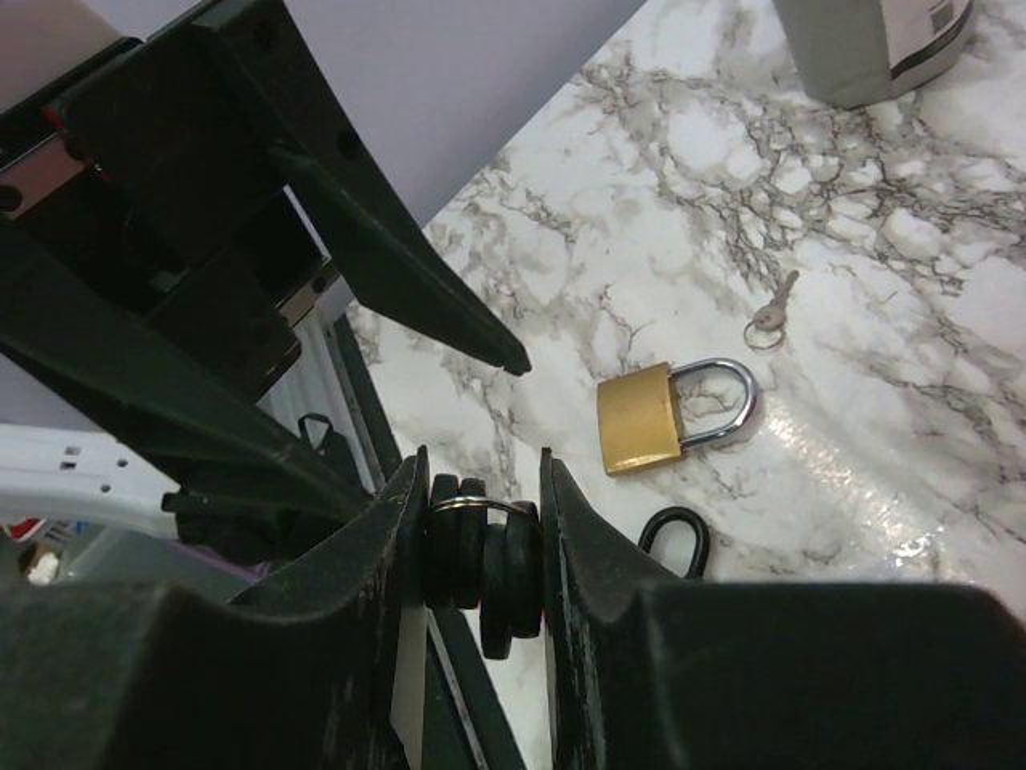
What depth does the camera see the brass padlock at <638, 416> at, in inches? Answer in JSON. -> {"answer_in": 15.6}
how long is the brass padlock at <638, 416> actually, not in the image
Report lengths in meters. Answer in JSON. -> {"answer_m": 0.099}
